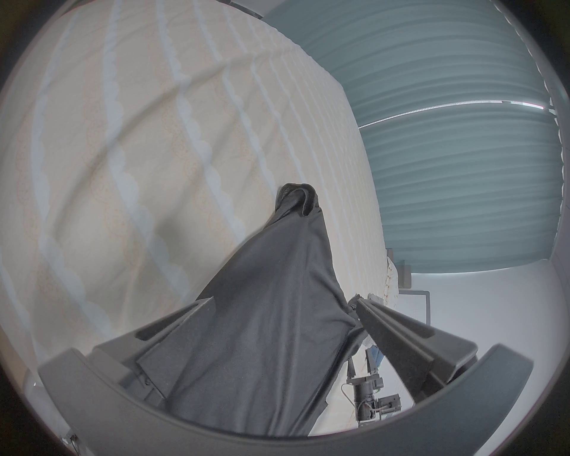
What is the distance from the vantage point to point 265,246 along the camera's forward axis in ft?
0.53

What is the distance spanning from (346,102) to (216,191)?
108.8 cm

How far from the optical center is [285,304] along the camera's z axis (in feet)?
0.63

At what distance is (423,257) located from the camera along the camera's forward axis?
52.31 inches

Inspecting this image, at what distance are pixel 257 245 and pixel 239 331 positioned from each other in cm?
9.3

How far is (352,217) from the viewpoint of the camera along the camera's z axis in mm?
464

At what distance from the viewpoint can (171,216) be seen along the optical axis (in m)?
0.11

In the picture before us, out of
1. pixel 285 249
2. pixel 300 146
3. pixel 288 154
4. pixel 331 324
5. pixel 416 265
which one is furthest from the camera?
pixel 416 265

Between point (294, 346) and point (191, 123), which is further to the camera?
point (294, 346)

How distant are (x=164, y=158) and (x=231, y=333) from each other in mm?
173

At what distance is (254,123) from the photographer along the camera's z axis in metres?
0.18

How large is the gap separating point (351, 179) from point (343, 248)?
269 millimetres

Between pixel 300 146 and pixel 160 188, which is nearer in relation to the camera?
pixel 160 188

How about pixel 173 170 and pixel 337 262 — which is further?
pixel 337 262

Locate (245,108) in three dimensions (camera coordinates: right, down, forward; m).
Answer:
(-0.053, -0.161, 0.172)

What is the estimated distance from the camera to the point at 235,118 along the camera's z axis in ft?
0.53

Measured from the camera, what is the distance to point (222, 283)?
127 mm

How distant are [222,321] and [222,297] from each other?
25 millimetres

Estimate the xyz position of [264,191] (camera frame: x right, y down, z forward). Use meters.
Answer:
(-0.025, -0.046, 0.191)

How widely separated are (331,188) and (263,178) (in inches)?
8.43

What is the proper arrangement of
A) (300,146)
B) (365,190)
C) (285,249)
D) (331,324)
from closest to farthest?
(285,249) < (300,146) < (331,324) < (365,190)

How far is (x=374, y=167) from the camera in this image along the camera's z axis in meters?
1.23

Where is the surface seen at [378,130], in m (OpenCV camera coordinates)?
(0.799, -0.820, 1.034)
